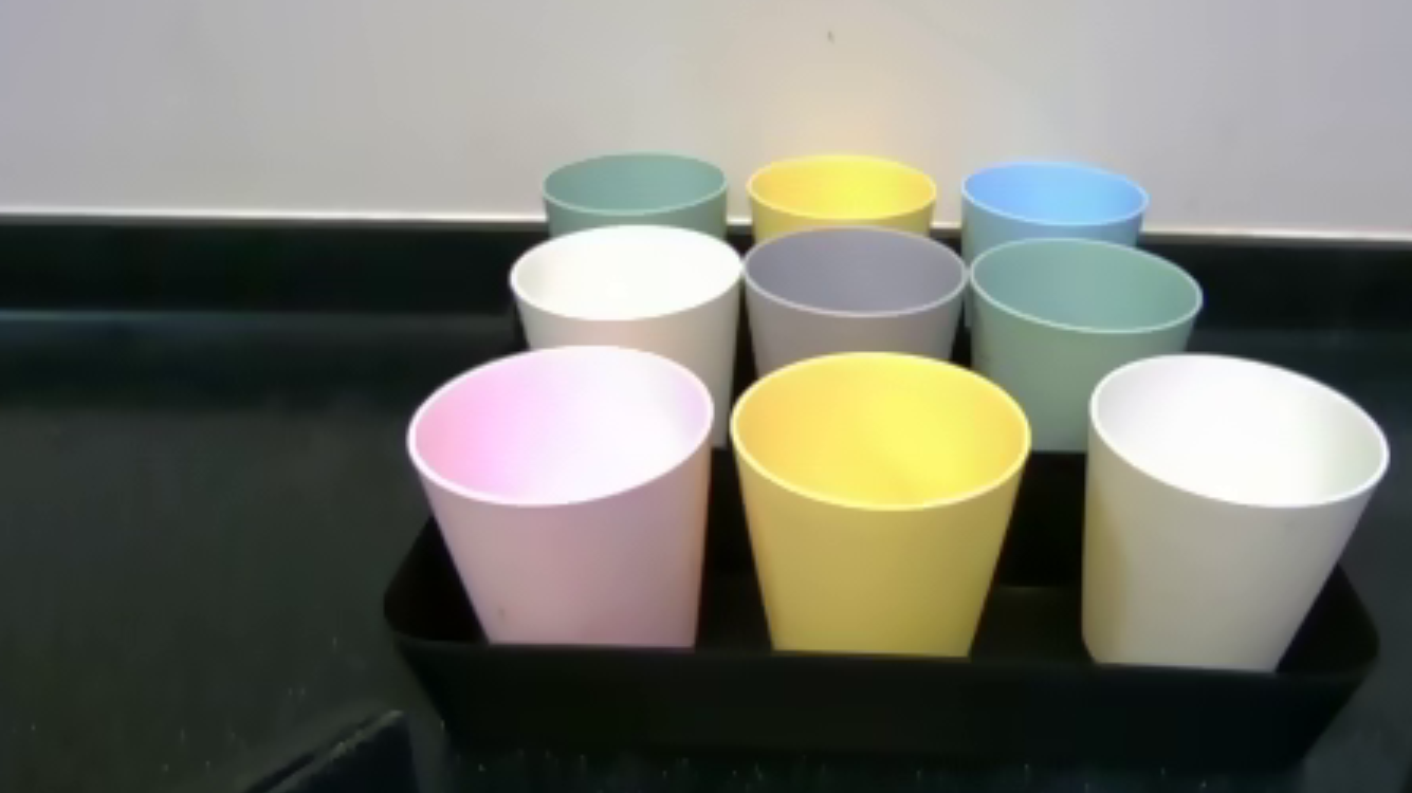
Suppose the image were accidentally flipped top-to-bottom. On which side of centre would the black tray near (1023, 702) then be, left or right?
Right

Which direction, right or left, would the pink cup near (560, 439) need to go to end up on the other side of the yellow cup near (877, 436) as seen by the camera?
Right

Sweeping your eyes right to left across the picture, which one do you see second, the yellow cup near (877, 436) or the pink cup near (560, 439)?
The pink cup

